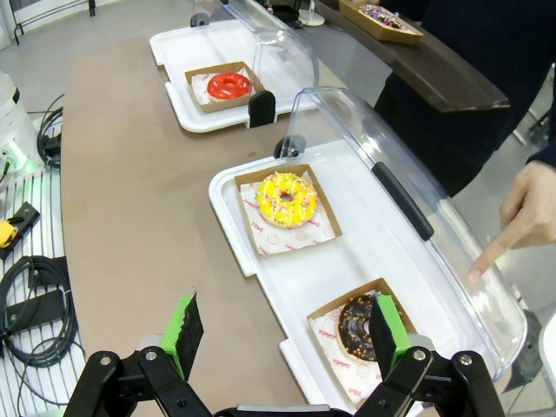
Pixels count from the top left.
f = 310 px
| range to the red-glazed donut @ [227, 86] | 61.0 centimetres |
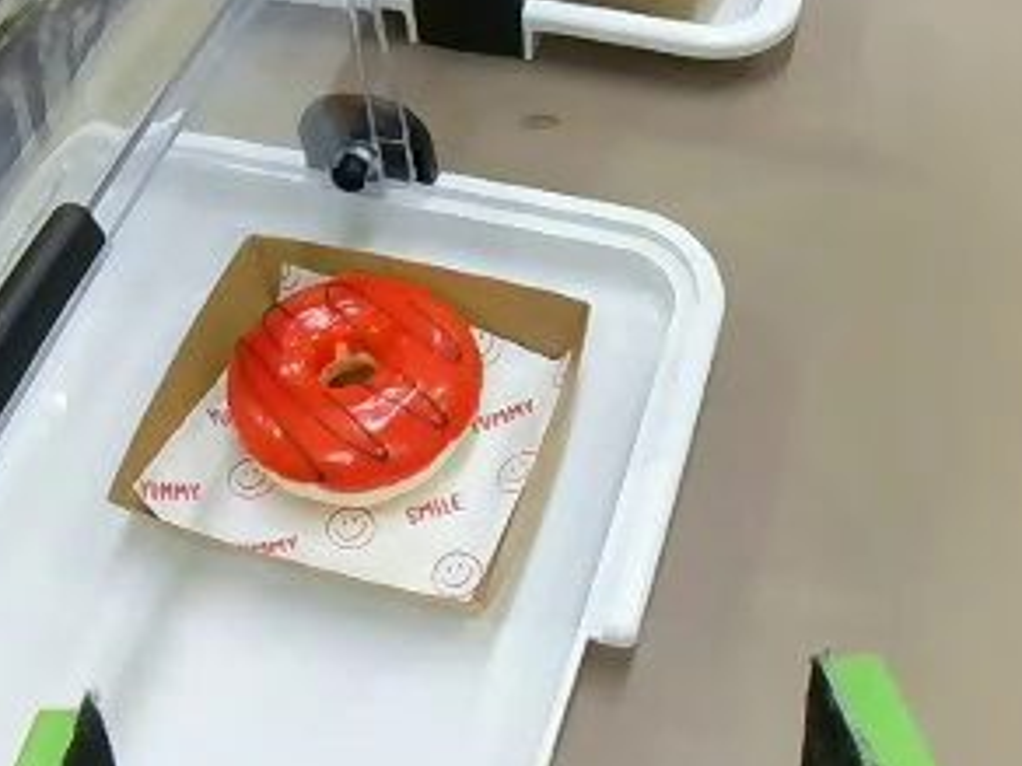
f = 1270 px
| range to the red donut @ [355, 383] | 45.5 centimetres |
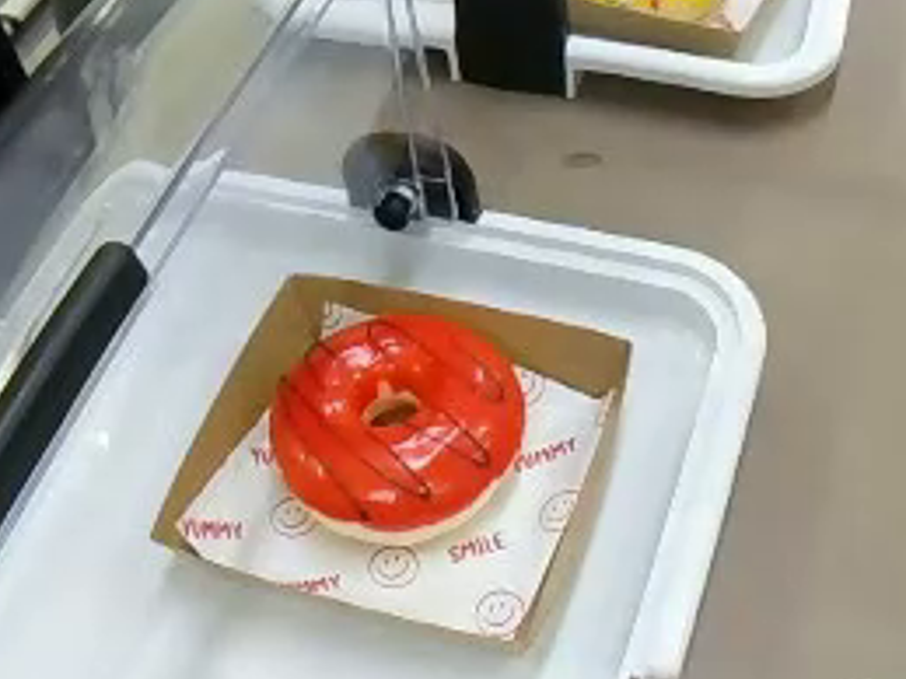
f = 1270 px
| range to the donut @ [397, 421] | 47.0 centimetres |
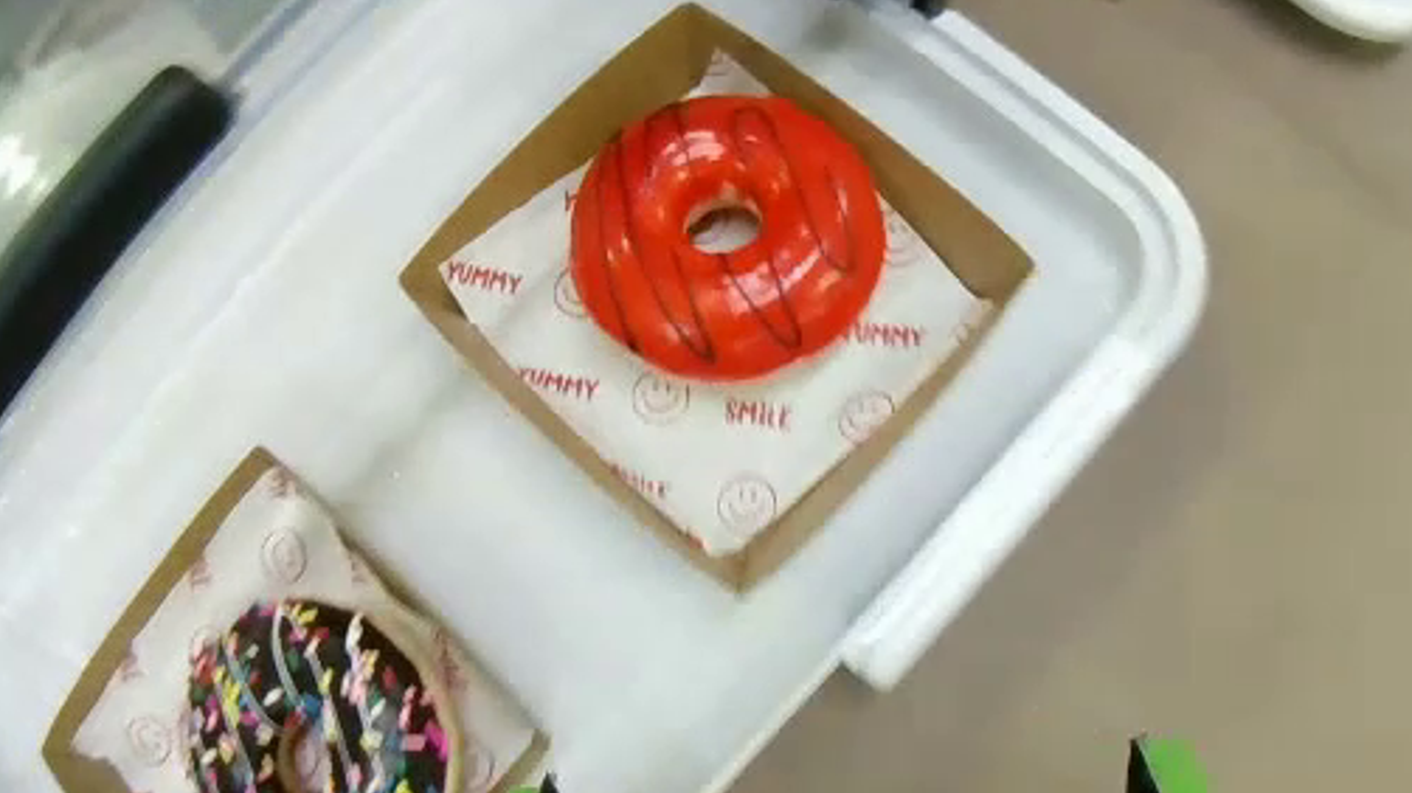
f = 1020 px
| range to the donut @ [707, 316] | 27.5 centimetres |
